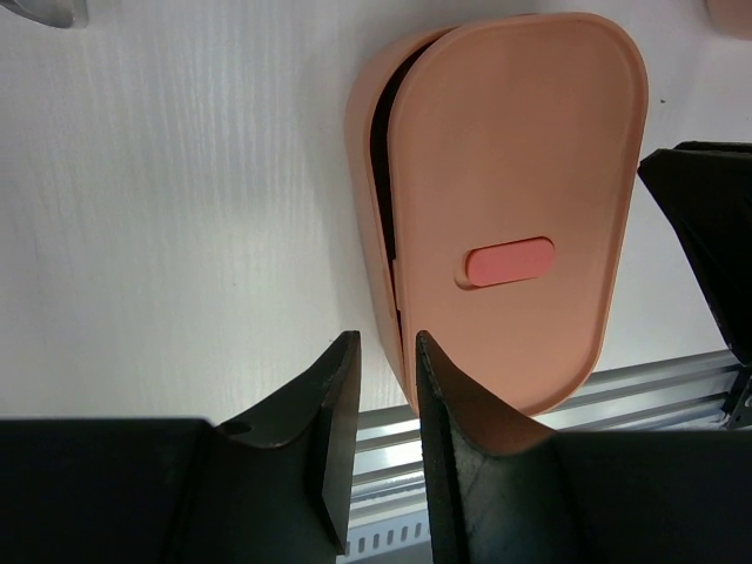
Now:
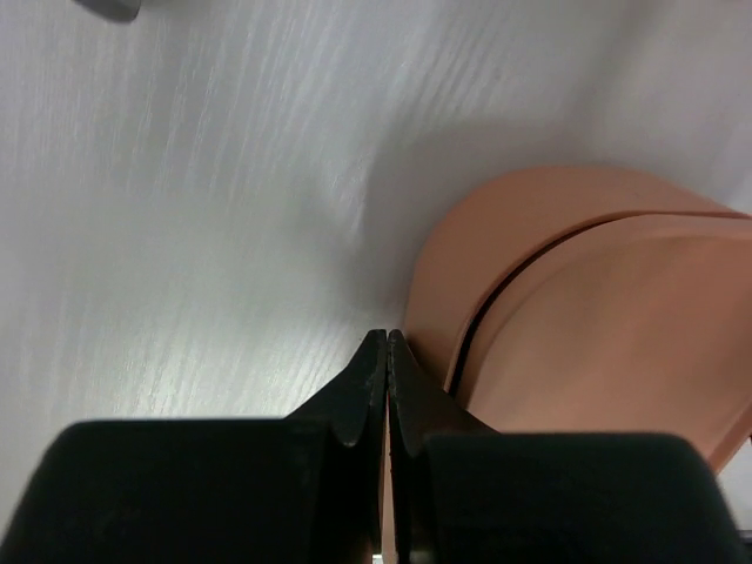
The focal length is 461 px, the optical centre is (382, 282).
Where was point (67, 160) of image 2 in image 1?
[75, 139]
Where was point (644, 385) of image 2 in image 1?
[513, 175]
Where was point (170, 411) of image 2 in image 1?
[201, 312]
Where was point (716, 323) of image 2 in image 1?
[541, 107]
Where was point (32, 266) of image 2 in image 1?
[77, 218]
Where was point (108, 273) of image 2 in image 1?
[124, 212]
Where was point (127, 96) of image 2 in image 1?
[95, 86]
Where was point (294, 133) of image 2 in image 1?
[205, 78]
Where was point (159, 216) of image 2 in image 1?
[142, 162]
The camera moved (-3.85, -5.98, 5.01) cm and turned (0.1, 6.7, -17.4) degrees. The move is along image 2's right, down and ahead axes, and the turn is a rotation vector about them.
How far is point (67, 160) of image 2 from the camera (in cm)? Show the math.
Same point in image 1: (75, 139)
Lens distortion: small
Corrected for the turn = (75, 139) rotated by (-0.1, -6.7, 17.4) degrees = (56, 27)
Parallax in y = 27 - 160 = -133 px
Pixels from centre = 27 - 282 = -255 px
Depth = (focal length * move down - pixels from centre * move ahead) / parallax = (461 * (-5.98) - (-255) * 5.01) / (-133) = (-2756.78 - (-1277.55)) / (-133) = -1479.23 / (-133) = 11.1 cm
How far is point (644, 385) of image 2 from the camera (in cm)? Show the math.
Same point in image 1: (513, 175)
Lens distortion: small
Corrected for the turn = (513, 175) rotated by (-0.1, -6.7, 17.4) degrees = (482, 214)
Parallax in y = 214 - 385 = -171 px
Pixels from centre = 214 - 282 = -68 px
Depth = (focal length * move down - pixels from centre * move ahead) / parallax = (461 * (-5.98) - (-68) * 5.01) / (-171) = (-2756.78 - (-340.68)) / (-171) = -2416.1 / (-171) = 14.1 cm
